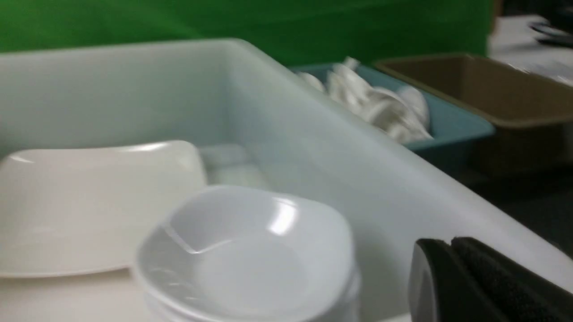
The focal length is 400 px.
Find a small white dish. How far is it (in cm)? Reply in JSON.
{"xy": [245, 260], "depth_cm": 27.5}
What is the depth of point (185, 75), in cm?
54.7
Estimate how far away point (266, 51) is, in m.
0.645
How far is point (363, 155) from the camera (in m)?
0.306
